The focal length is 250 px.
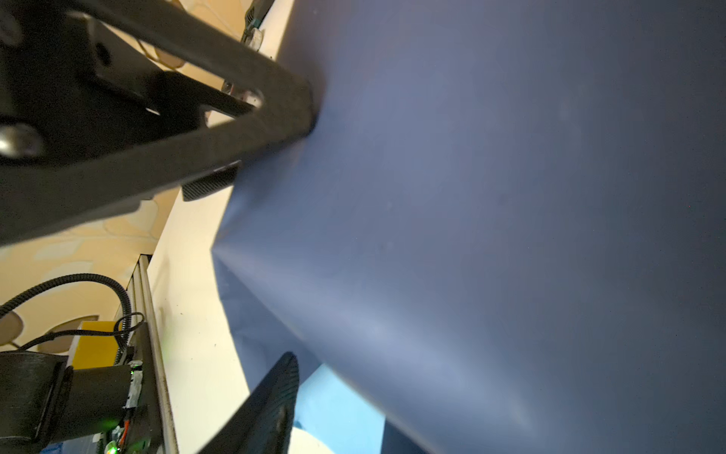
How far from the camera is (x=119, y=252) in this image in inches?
20.39

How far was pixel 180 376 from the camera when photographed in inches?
10.73

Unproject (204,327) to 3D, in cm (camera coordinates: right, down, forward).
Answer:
(-17.6, 10.5, 26.5)

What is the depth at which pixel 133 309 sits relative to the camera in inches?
17.85

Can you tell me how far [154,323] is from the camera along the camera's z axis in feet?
1.20

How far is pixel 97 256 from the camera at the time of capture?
1.637 feet

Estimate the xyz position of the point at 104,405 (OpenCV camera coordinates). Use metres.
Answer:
(-0.298, 0.192, 0.283)

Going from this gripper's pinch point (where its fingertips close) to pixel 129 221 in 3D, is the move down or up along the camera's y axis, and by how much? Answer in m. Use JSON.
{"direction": "up", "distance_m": 0.050}

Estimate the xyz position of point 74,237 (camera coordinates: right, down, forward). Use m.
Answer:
(-0.550, 0.029, 0.469)

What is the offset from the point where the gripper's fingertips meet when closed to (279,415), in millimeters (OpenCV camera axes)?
(-23, -4, -30)

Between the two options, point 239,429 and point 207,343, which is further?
point 207,343

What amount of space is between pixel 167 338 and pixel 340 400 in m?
0.31

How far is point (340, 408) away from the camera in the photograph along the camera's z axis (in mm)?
135

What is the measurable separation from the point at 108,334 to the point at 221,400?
0.23 metres

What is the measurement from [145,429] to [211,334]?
12.0 centimetres

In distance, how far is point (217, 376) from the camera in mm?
224

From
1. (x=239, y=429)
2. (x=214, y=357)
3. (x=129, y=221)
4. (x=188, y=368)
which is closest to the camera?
(x=239, y=429)

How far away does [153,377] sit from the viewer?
0.30 meters

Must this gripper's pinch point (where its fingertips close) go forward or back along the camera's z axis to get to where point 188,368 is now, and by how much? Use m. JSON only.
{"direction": "forward", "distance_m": 0.170}

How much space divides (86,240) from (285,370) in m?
0.66

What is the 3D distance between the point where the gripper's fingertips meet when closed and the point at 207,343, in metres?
0.23

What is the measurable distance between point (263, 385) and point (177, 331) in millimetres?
327

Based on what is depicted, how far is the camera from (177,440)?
0.784 ft

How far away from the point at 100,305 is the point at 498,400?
750mm

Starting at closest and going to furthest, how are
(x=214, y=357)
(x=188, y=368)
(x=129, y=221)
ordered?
(x=214, y=357) < (x=188, y=368) < (x=129, y=221)

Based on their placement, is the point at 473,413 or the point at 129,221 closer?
the point at 473,413
